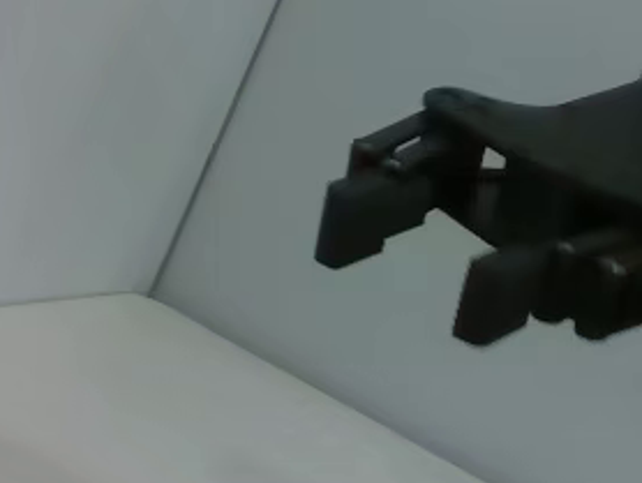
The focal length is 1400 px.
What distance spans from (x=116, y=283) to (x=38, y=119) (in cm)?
19.5

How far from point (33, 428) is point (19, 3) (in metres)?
0.194

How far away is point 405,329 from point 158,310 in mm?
159

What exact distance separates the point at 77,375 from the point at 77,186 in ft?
0.362

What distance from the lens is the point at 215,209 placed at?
918 millimetres

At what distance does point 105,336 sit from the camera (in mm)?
805

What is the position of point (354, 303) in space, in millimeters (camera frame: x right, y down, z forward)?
(21, 40, 895)

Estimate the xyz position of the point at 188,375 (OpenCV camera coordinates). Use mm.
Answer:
(-77, 78, 812)

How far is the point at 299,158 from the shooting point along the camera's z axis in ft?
2.956

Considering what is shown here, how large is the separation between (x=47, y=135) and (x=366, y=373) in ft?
0.912

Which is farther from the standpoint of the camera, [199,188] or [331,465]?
[199,188]

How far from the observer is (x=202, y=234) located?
0.921 m

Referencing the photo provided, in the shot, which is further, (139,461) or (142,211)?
(142,211)

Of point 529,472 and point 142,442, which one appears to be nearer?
point 142,442

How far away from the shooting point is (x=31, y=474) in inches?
23.20

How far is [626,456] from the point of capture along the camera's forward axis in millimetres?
854

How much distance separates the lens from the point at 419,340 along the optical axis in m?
0.884

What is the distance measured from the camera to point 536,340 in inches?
34.03

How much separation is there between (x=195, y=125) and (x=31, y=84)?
0.655 ft

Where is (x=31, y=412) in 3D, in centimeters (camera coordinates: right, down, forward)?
(-13.4, 7.9, 65.3)

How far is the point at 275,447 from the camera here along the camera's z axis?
2.509 ft
